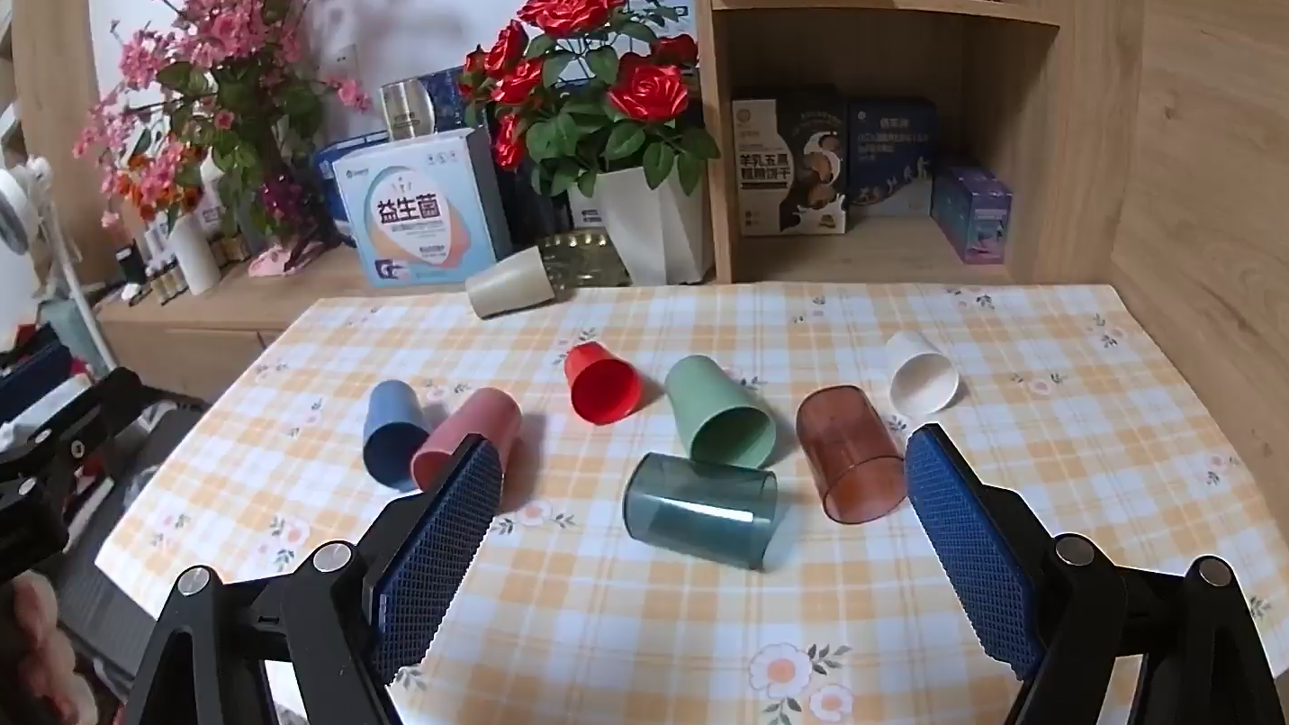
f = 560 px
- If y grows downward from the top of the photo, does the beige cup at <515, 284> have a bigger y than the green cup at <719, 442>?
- No
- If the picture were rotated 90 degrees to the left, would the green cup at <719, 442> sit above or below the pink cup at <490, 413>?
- Above
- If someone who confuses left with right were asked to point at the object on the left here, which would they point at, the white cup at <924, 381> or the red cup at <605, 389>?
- The white cup
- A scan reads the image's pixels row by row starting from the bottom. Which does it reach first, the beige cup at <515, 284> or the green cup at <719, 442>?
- The green cup
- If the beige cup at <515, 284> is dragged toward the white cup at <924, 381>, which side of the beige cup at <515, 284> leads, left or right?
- Right
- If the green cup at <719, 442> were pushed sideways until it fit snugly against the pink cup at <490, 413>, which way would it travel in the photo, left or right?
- Left
